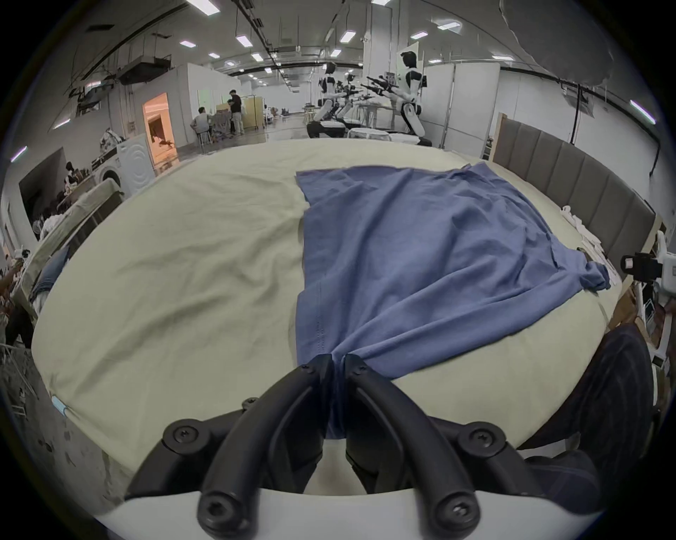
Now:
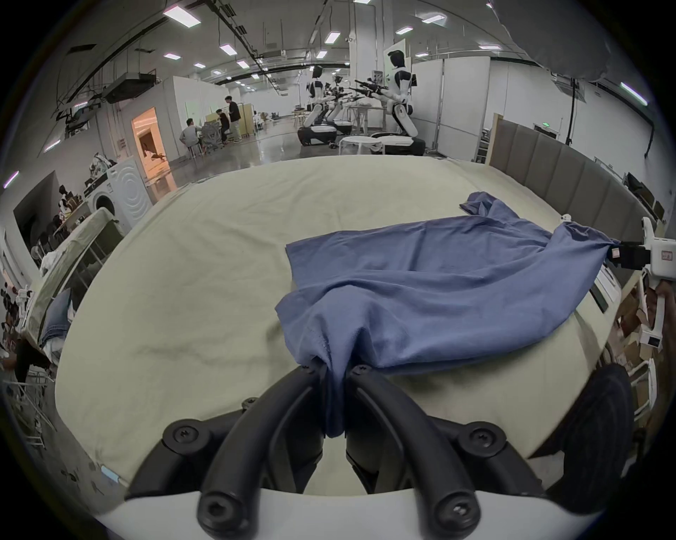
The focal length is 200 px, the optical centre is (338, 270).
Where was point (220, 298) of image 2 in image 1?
[226, 217]
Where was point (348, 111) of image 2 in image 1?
[358, 110]
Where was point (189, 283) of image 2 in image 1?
[196, 211]
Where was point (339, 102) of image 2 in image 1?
[349, 100]
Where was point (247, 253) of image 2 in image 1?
[258, 189]
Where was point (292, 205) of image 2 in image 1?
[303, 162]
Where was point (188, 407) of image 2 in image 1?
[166, 308]
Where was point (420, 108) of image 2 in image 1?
[429, 112]
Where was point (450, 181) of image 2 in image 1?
[454, 164]
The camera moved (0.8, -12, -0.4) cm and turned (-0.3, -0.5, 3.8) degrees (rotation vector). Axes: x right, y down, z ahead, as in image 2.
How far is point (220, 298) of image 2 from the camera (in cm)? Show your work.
In image 1: (226, 217)
Lens distortion: too large to triangulate
Depth by eye ~ 28.5 cm
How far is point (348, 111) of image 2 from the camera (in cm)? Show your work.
In image 1: (358, 110)
Lens distortion: too large to triangulate
Depth by eye ~ 403.3 cm
